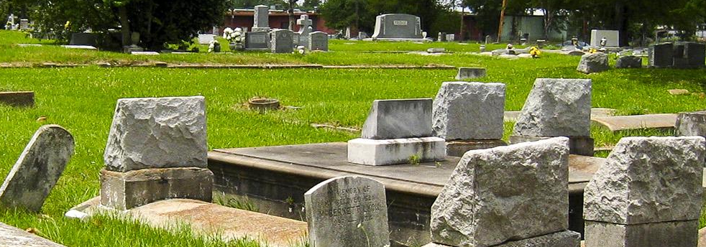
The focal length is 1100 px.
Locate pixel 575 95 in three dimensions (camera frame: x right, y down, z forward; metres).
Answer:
(2.10, -0.26, 10.88)

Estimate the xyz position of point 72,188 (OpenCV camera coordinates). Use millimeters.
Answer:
(-2283, 528, 8772)

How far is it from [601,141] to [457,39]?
6595 centimetres

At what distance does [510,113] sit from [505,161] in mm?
11831

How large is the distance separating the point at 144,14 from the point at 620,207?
2769 cm

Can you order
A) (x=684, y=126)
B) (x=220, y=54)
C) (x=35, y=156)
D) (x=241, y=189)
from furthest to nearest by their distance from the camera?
(x=220, y=54) → (x=684, y=126) → (x=241, y=189) → (x=35, y=156)

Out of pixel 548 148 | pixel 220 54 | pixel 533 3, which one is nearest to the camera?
pixel 548 148

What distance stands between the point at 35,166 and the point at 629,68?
2617 cm

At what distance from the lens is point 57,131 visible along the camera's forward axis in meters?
7.51

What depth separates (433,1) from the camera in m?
80.9

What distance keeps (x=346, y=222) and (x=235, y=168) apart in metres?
2.86

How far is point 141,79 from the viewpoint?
67.0ft

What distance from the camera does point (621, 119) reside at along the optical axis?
15.7m

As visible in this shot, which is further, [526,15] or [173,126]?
[526,15]

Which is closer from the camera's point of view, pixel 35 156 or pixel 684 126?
pixel 35 156

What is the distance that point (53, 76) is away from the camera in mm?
20301

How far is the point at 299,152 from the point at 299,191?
1.23 metres

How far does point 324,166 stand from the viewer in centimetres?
862

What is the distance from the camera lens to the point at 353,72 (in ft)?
88.9

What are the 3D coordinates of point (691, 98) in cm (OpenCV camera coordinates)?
(649, -47, 2235)

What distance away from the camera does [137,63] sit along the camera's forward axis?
2530 centimetres

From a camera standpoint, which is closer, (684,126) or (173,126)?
(173,126)

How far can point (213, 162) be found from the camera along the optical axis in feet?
30.2
